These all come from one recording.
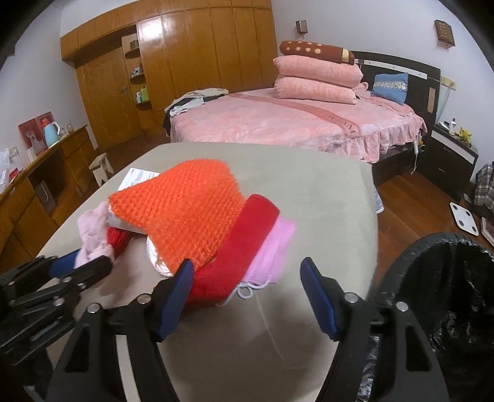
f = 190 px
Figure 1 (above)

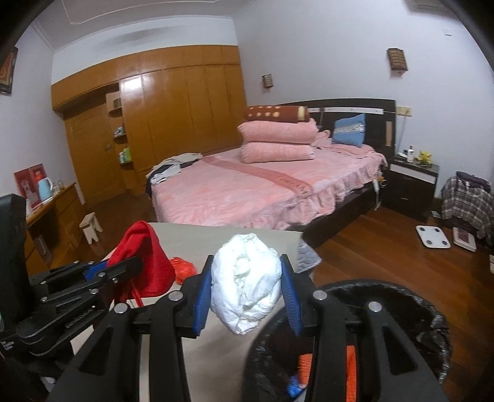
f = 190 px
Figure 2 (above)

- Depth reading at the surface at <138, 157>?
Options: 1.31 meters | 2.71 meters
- 2.71 meters
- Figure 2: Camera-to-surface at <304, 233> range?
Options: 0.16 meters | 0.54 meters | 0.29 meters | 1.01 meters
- 1.01 meters
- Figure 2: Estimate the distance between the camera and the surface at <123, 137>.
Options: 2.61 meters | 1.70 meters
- 2.61 meters
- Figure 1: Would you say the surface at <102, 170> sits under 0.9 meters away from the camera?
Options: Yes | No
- No
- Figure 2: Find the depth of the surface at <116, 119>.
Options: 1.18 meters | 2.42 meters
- 2.42 meters
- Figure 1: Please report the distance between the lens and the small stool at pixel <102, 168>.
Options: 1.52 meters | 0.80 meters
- 1.52 meters
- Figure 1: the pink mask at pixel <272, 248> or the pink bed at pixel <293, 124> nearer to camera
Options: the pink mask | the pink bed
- the pink mask
